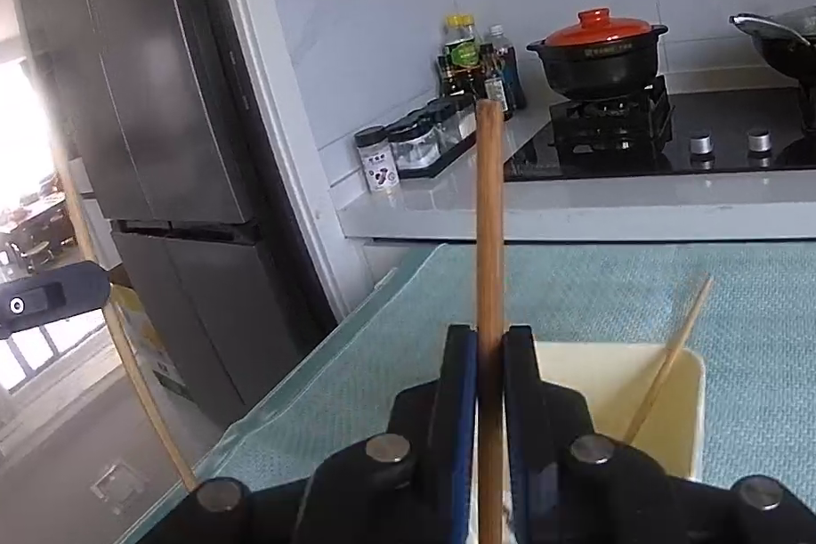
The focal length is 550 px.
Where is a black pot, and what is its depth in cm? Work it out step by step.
Position in the image: (601, 70)
Opposite edges: (546, 73), (658, 58)
Size in pixels = √((658 − 546)² + (73 − 58)²) = 113 px
Real size ≈ 19.6 cm
Depth = focal length × real size / size in pixels = 550 × 19.6 / 113 = 95.4 cm
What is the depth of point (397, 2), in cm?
107.7
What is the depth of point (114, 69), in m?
1.013
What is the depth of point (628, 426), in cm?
34.4
